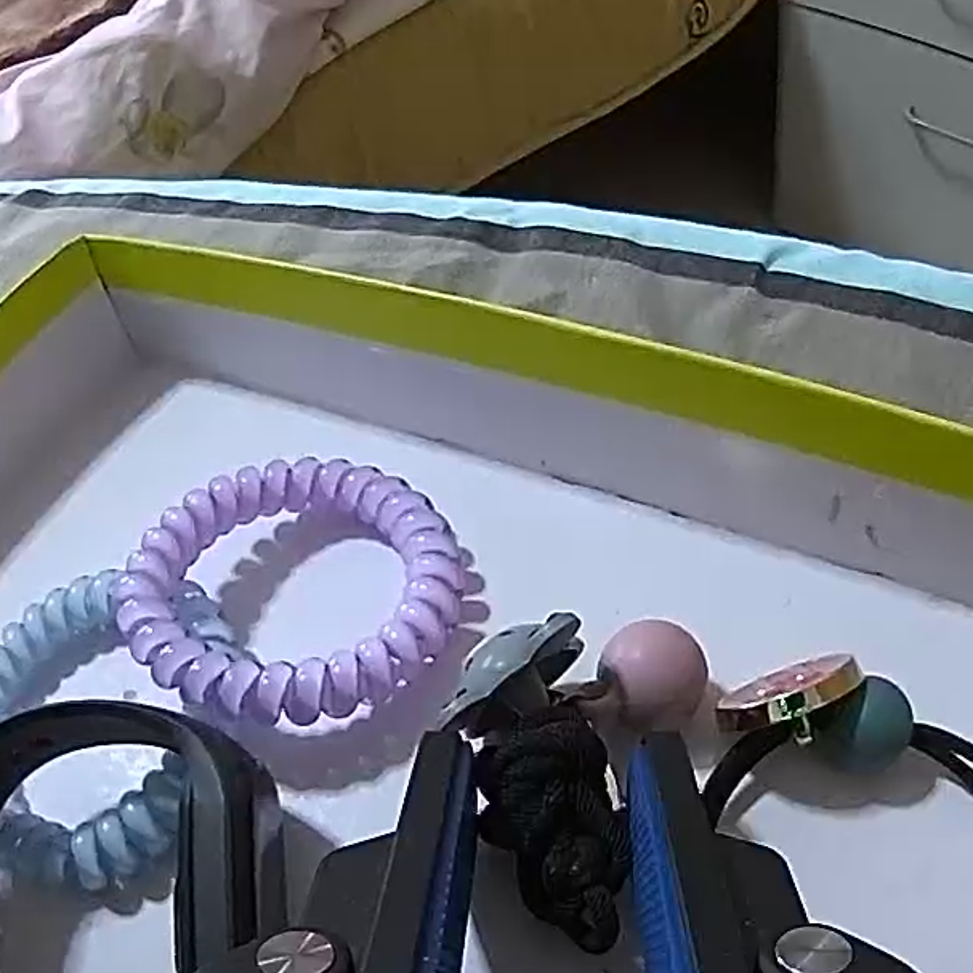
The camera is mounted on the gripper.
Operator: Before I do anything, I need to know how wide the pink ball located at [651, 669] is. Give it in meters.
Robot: about 0.014 m
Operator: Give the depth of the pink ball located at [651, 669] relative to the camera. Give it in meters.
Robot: about 0.128 m
